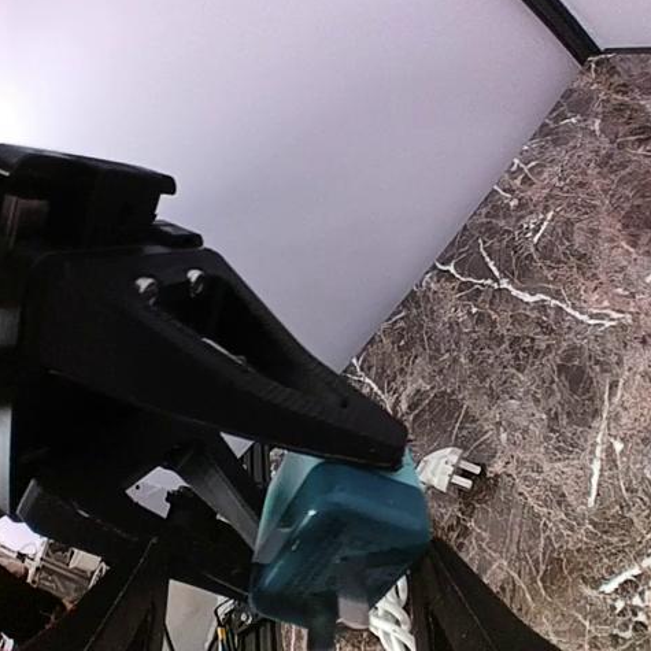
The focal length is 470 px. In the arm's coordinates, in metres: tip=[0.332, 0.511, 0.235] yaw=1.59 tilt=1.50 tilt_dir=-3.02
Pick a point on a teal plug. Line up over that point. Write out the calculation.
Teal plug: pixel (344, 531)
Spot straight below the gripper: (291, 562)
Error right in the picture ~ 0.021 m
Error up in the picture ~ -0.002 m
Picture right, in the arm's axes = (cos(yaw), sin(yaw)) = (cos(1.59), sin(1.59)) = (-0.019, 1.000)
Picture up, in the arm's axes = (-sin(yaw), cos(yaw)) = (-1.000, -0.019)
Move = error right * picture right + error up * picture up = 0.021 * (-0.019, 1.000) + (-0.002) * (-1.000, -0.019) = (0.002, 0.021) m
Target = tip + move = (0.332, 0.511) + (0.002, 0.021) = (0.334, 0.532) m
Length of the move = sqrt(0.002**2 + 0.021**2) = 0.021 m
Lined up before the move (within 0.02 m)? 0.021 >= 0.02, so no
